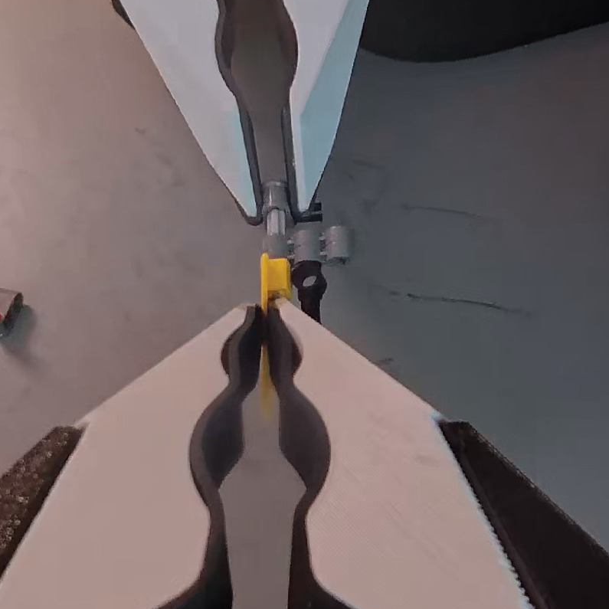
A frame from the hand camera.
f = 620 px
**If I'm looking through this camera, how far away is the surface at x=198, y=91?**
16 centimetres

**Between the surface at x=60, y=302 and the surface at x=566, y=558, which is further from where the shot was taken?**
the surface at x=60, y=302

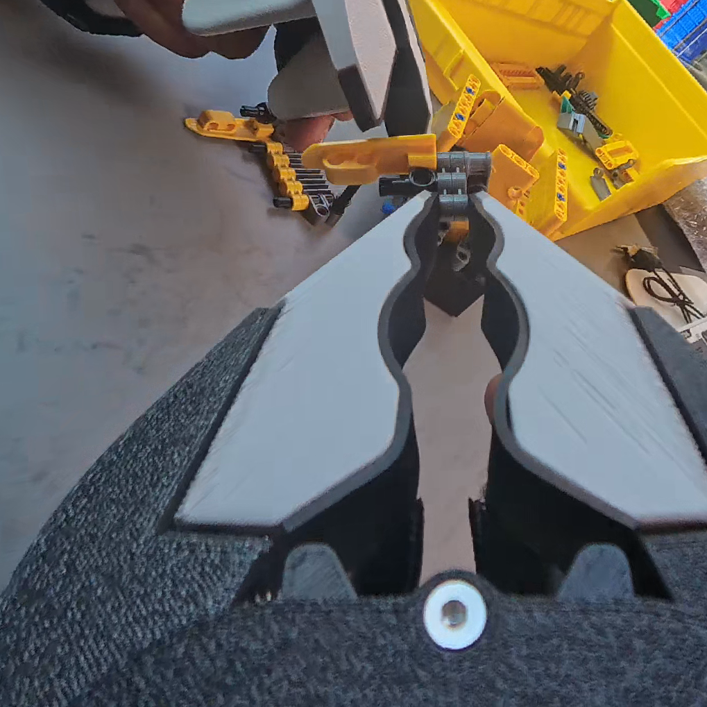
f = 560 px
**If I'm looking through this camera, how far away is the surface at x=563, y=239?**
38 centimetres

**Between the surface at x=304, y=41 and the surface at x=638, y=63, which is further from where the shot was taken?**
the surface at x=638, y=63

